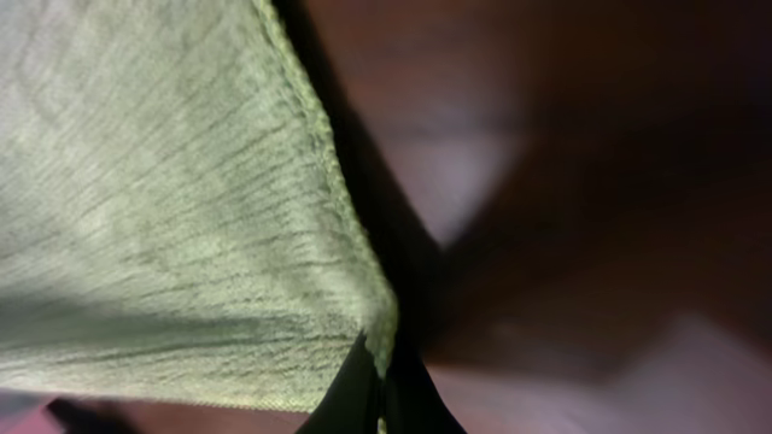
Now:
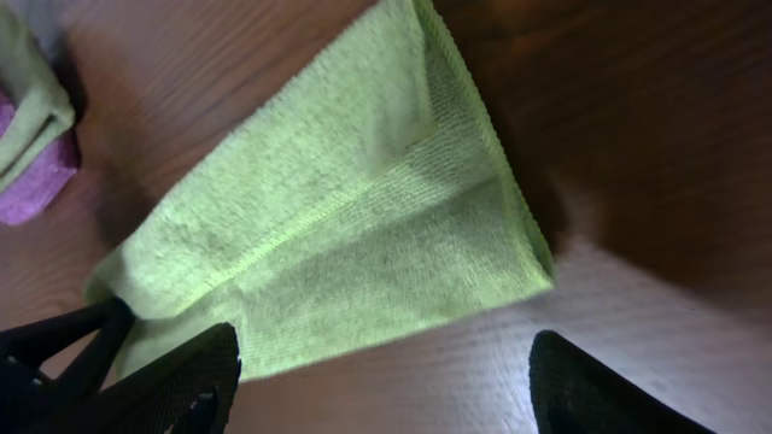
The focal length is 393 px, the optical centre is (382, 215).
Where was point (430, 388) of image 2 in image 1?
out of view
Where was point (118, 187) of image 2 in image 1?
out of view
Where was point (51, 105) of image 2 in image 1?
out of view
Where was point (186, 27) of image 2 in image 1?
out of view
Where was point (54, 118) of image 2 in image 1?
out of view
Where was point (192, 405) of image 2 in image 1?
on the gripper
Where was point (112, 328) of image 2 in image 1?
out of view
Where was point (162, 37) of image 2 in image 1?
out of view
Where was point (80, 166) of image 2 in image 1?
out of view
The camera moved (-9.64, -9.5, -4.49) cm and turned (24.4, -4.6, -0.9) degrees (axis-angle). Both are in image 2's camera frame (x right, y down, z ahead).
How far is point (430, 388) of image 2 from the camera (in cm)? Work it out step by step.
Same point in image 1: out of view, so can't triangulate
Depth ≈ 16.4 cm
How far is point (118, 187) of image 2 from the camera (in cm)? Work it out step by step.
Same point in image 1: out of view, so can't triangulate
Depth ≈ 30.0 cm
